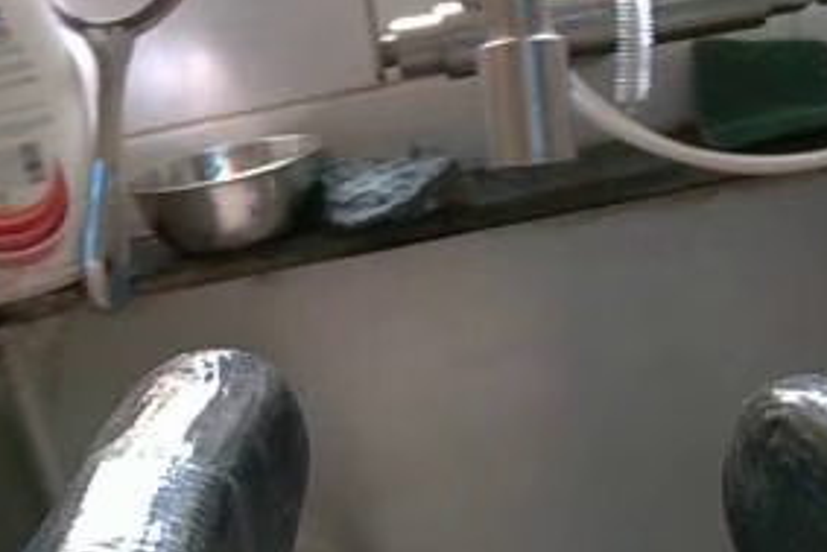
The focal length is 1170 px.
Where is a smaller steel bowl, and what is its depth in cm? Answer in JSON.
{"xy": [226, 197], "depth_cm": 48.0}
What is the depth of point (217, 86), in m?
0.52
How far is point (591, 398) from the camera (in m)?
0.52
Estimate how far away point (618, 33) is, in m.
0.47
